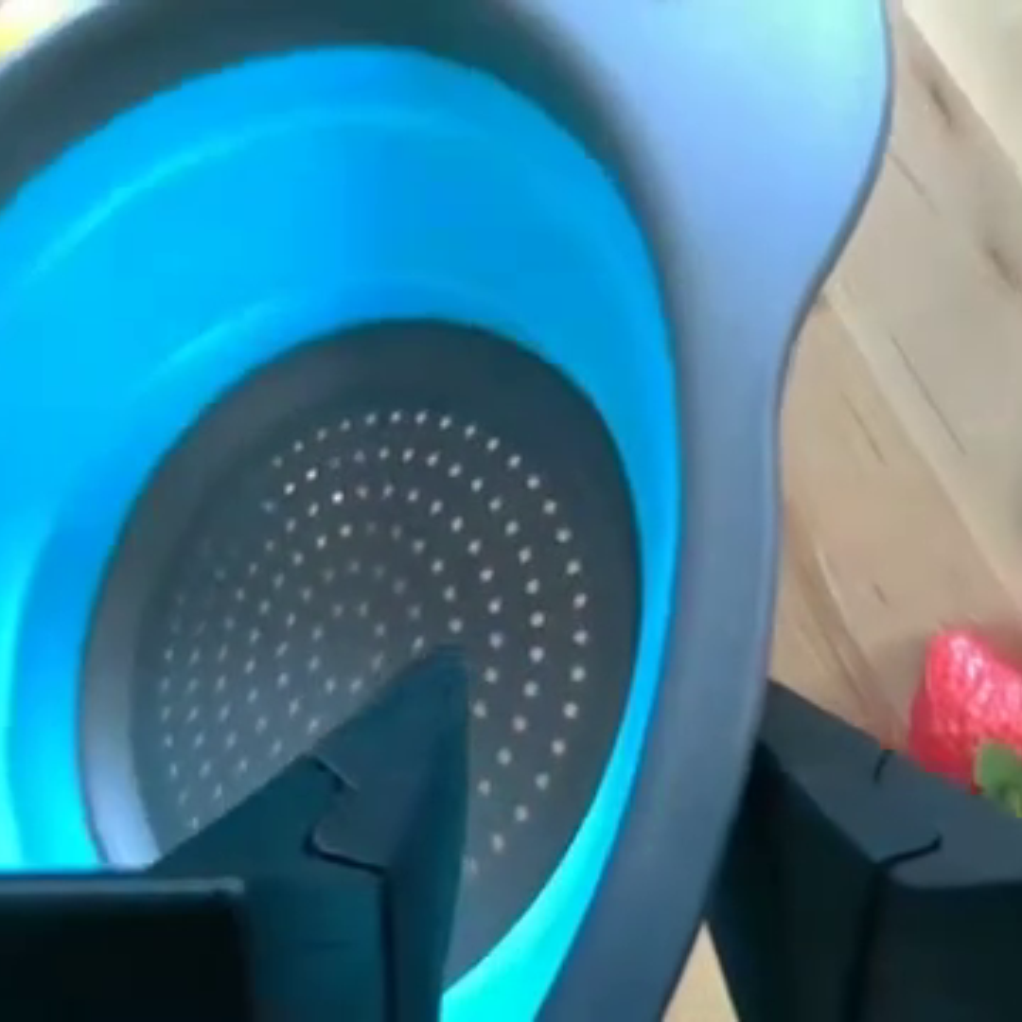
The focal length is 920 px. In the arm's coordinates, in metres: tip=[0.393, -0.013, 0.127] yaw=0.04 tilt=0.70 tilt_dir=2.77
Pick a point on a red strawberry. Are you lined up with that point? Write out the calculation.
Red strawberry: pixel (986, 705)
Where the gripper would land if lowered vertically: (872, 550)
Error right in the picture ~ 0.028 m
Error up in the picture ~ -0.026 m
Picture right, in the arm's axes = (cos(yaw), sin(yaw)) = (cos(0.04), sin(0.04)) = (0.999, 0.040)
Picture up, in the arm's axes = (-sin(yaw), cos(yaw)) = (-0.040, 0.999)
Move = error right * picture right + error up * picture up = 0.028 * (0.999, 0.040) + (-0.026) * (-0.040, 0.999) = (0.029, -0.025) m
Goal = tip + move = (0.393, -0.013) + (0.029, -0.025) = (0.422, -0.038) m
Length of the move = sqrt(0.029**2 + (-0.025)**2) = 0.038 m
Lined up (within 0.02 m)? 0.038 >= 0.02, so no
